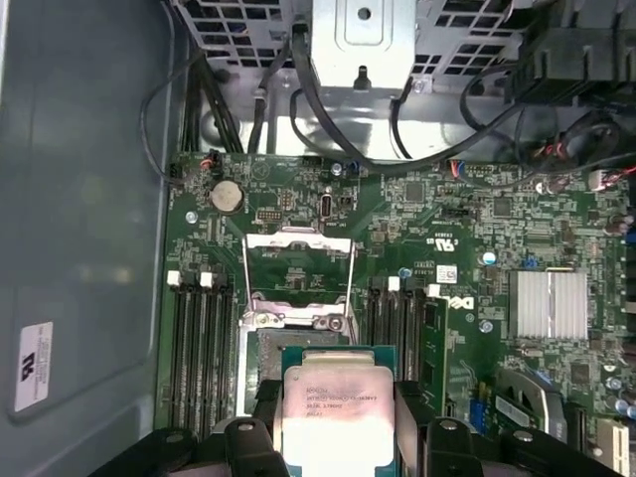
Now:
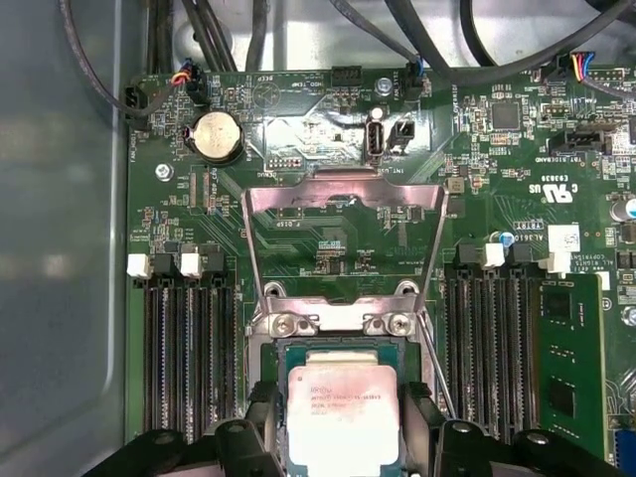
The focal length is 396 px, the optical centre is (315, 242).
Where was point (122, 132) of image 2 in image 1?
[166, 190]
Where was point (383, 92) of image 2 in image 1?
[335, 173]
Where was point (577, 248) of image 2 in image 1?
[455, 281]
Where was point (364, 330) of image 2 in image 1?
[313, 326]
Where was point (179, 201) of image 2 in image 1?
[199, 236]
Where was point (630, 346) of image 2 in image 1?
[483, 345]
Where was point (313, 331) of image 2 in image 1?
[281, 324]
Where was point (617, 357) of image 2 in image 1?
[475, 351]
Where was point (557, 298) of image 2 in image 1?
[430, 313]
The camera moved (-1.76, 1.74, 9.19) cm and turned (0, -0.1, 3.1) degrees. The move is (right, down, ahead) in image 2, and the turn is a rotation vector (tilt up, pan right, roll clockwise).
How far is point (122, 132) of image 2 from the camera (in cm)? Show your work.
Same point in image 1: (166, 190)
Lens distortion: small
Corrected for the turn = (166, 190) rotated by (0, 0.1, -3.1) degrees = (164, 198)
Parallax in y = 198 − 132 = 66 px
Pixels from centre = 198 − 242 = -44 px
Depth = (focal length × move down − pixels from centre × move ahead) / parallax = (396 × 1.74 − (-44) × 9.19) / 66 = (689.04 − (-404.36)) / 66 = 1093.4 / 66 = 16.6 cm
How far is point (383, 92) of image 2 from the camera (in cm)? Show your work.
Same point in image 1: (335, 173)
Lens distortion: small
Corrected for the turn = (335, 173) rotated by (0, 0.1, -3.1) degrees = (332, 172)
Parallax in y = 172 − 92 = 80 px
Pixels from centre = 172 − 242 = -70 px
Depth = (focal length × move down − pixels from centre × move ahead) / parallax = (396 × 1.74 − (-70) × 9.19) / 80 = (689.04 − (-643.3)) / 80 = 1332.34 / 80 = 16.7 cm
